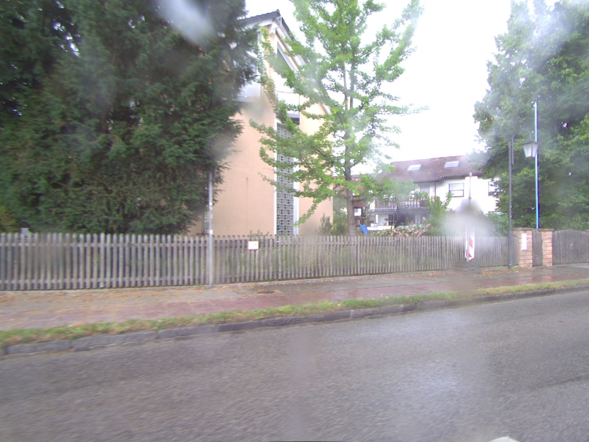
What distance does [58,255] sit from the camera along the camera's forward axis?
25.2 feet

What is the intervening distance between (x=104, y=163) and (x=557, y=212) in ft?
63.4

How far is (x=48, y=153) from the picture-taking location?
259 inches

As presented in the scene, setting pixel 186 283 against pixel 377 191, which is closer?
pixel 186 283

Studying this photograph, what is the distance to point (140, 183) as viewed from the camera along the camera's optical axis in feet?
24.0

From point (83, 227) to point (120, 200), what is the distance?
0.88 metres

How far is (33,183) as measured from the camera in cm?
681

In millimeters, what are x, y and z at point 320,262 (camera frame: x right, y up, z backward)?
(645, -973, -8910)

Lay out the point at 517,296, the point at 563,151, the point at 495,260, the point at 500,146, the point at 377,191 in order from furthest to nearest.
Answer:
the point at 500,146, the point at 563,151, the point at 495,260, the point at 377,191, the point at 517,296

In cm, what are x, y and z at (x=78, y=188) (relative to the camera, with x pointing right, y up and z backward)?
(-403, 59, -694)

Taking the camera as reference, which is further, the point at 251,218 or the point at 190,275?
the point at 251,218

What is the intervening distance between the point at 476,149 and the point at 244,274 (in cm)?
1666

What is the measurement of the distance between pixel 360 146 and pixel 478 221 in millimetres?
5342

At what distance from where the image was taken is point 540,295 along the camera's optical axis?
7668 millimetres

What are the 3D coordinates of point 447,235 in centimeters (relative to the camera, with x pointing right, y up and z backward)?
(478, -42, -1116)

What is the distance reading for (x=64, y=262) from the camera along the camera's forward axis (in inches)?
309

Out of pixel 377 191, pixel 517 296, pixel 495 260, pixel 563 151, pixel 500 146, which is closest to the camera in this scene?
pixel 517 296

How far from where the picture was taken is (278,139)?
9.78m

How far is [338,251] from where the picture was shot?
9.12 metres

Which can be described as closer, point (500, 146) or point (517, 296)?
point (517, 296)

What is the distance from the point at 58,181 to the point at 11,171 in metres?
0.70

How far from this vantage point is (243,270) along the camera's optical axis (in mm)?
8002

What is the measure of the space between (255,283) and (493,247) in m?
8.94
